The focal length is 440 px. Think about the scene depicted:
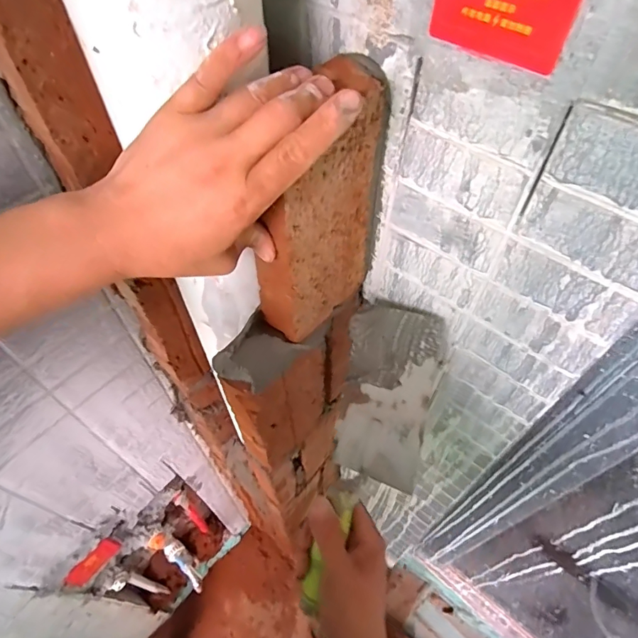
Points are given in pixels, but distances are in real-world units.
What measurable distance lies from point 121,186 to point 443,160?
0.712 ft

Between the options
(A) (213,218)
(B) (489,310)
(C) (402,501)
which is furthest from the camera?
(C) (402,501)

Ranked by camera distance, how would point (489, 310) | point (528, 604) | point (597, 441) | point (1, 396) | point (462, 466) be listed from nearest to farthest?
point (489, 310) < point (1, 396) < point (597, 441) < point (462, 466) < point (528, 604)

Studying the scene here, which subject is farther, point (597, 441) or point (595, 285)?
point (597, 441)

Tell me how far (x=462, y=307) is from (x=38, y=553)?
2.121ft

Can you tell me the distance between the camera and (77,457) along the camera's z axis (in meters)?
0.560

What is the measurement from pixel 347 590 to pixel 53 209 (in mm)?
374

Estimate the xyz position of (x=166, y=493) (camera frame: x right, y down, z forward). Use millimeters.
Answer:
(-306, 350, 892)

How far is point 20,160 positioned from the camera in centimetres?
32.7

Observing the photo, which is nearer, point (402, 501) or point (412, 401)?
point (412, 401)

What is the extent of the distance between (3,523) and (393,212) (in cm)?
56.3

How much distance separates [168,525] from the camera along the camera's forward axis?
0.983 meters

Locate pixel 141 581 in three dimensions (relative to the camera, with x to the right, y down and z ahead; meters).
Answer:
(-0.417, 0.615, 1.041)

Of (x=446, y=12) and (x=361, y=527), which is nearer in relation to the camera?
(x=446, y=12)

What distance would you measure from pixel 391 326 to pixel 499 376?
0.377 ft

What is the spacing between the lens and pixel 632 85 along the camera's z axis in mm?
221

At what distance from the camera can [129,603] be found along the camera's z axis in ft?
3.182

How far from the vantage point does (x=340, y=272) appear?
416 millimetres

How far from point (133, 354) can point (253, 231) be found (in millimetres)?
306

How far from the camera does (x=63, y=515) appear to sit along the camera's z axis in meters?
0.612

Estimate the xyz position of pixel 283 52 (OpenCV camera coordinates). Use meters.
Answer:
(-0.029, -0.213, 0.355)

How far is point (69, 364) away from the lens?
46.8 cm

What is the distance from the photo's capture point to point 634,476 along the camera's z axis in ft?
1.663
